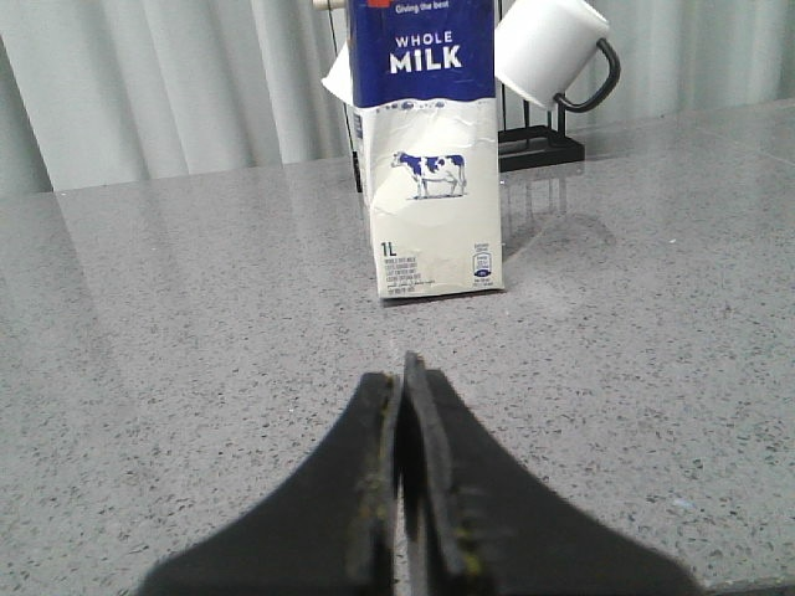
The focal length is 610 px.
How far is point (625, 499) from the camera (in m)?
0.203
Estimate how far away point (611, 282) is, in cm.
35.2
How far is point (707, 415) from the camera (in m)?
0.237
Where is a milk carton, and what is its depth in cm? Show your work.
Pixel: (427, 149)
Endpoints: (359, 149), (496, 144)
Size in the image = sqrt((496 - 359)**2 + (149 - 144)**2) = 137 px
Actual size ~ 7.2 cm
Distance from the camera = focal length * actual size / size in the image = 610 * 7.2 / 137 = 32.1 cm
